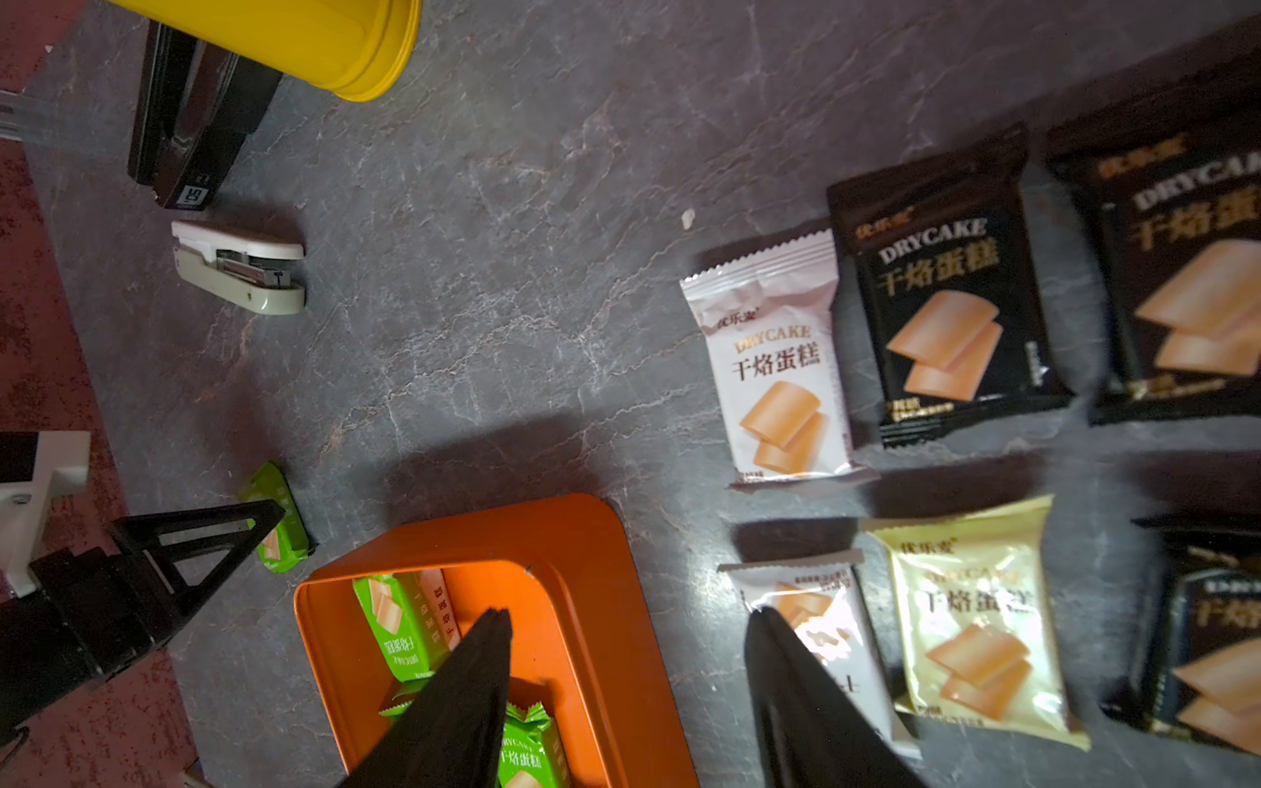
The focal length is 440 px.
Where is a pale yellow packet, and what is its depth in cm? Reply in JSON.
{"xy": [965, 565], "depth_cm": 14.9}
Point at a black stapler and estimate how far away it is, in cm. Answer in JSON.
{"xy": [207, 91], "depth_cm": 26.1}
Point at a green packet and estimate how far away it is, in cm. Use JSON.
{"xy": [391, 597], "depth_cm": 25.6}
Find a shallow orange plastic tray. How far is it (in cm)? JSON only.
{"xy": [536, 559], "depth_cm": 17.6}
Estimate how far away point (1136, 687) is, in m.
0.142
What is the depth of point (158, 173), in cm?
30.1
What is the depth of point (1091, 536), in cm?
14.6
